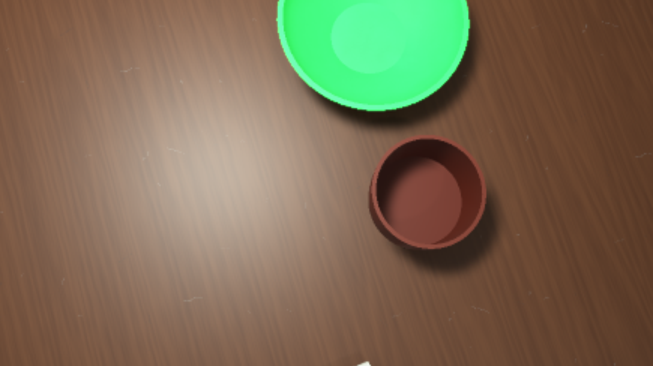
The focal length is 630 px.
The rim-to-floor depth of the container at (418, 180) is 2 in.
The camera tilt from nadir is 10°.
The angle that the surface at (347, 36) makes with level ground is 0°.
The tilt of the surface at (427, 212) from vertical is 90°.
